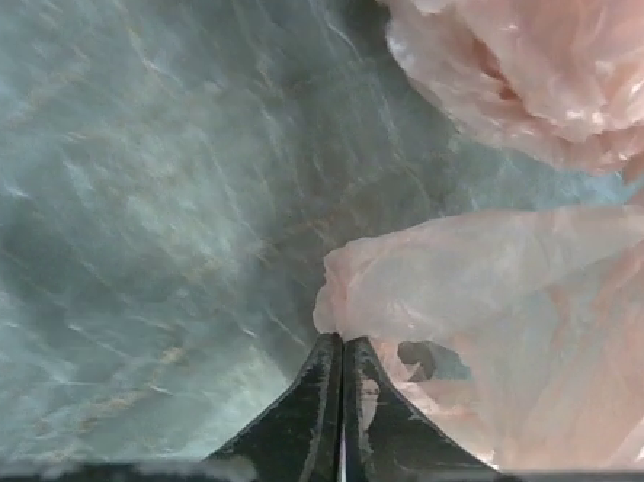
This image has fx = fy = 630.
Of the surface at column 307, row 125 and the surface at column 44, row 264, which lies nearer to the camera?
It's the surface at column 44, row 264.
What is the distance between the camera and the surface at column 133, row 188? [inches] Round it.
Roughly 6 in from the viewpoint.
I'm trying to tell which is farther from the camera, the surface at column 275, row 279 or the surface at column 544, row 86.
The surface at column 275, row 279 is farther.
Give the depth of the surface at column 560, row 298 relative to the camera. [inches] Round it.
Looks like 6 in.
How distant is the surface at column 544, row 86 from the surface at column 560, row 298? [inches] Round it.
I get 2 in.
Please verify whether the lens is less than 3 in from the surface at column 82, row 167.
No.
